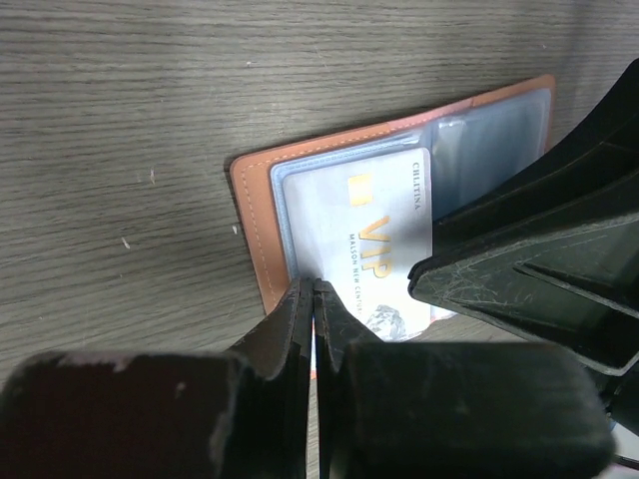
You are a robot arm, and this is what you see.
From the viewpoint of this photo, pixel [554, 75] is 185 mm away.
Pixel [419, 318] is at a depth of 179 mm.
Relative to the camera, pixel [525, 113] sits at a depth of 176 mm.
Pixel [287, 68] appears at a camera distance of 125 mm.
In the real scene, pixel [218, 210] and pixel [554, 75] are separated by 170 mm, point to point.
